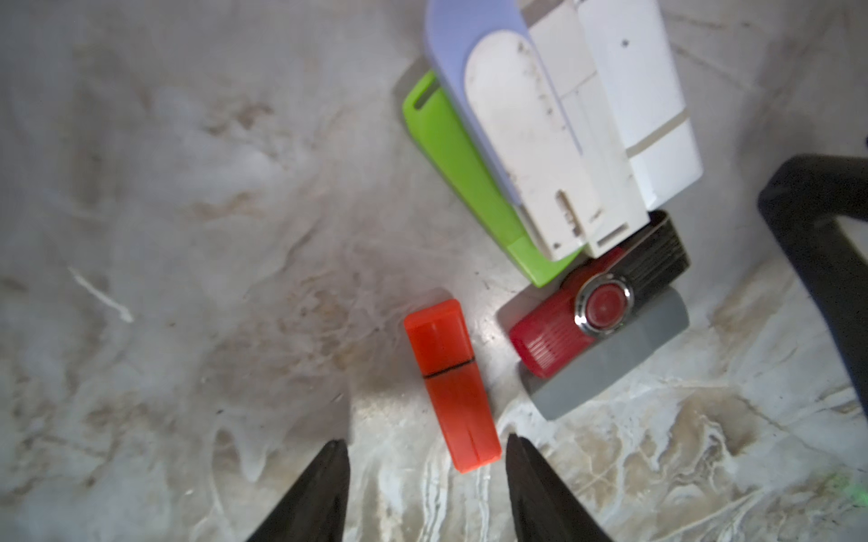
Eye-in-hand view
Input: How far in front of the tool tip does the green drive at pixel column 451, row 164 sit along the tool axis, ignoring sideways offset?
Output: 1.1 cm.
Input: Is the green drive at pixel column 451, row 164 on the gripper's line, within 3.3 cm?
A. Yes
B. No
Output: B.
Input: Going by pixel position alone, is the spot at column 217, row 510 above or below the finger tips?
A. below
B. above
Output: A.
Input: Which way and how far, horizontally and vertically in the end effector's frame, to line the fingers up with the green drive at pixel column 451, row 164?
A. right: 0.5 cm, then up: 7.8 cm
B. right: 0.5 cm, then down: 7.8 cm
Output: A.
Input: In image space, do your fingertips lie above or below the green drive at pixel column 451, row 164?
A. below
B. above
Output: A.
